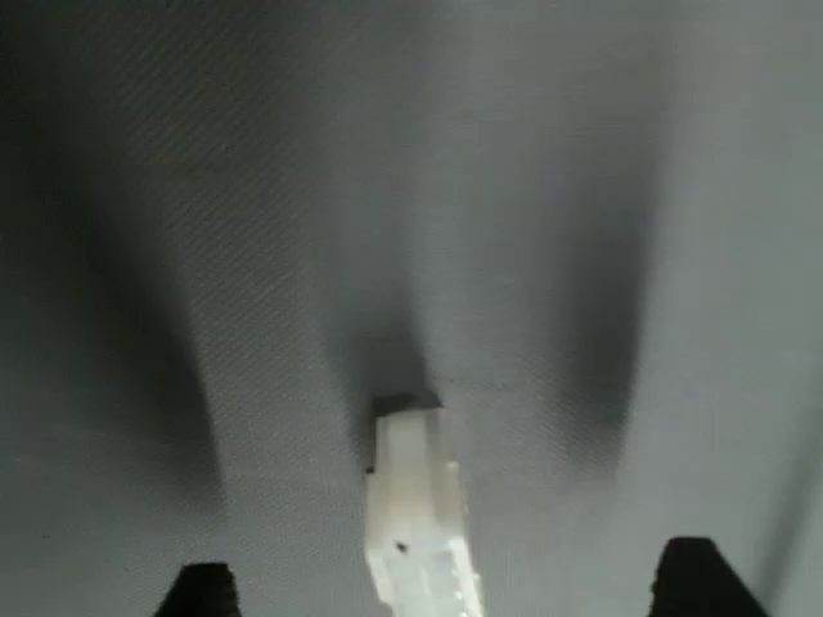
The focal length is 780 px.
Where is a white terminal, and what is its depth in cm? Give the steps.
Location: (416, 513)
Edges: (364, 528), (464, 509)
Apparent span = √((464 - 364)² + (528 - 509)²) = 102 px
Real span ≈ 1.2 cm
Depth = focal length × real span / apparent span = 780 × 1.2 / 102 = 9.2 cm
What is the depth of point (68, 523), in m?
0.122
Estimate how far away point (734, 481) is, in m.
0.124
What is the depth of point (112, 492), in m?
0.119
